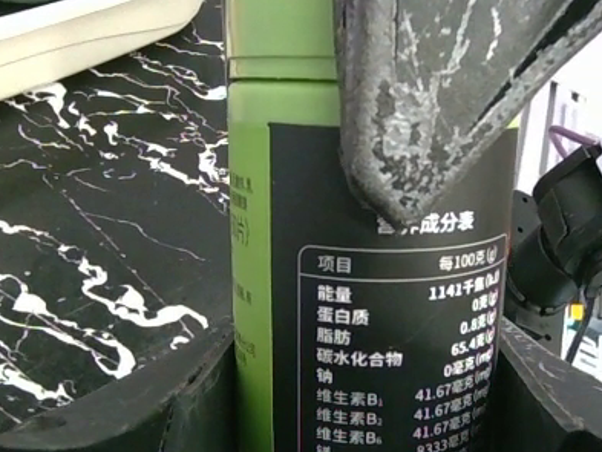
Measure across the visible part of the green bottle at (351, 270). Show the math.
Actual size: about 4.6 cm
Opposite edges: (233, 273), (504, 267)
Size in pixels = sqrt((504 - 233)^2 + (273 - 267)^2) = 271 px
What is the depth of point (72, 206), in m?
0.428
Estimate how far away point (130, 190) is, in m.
0.450
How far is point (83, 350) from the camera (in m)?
0.378
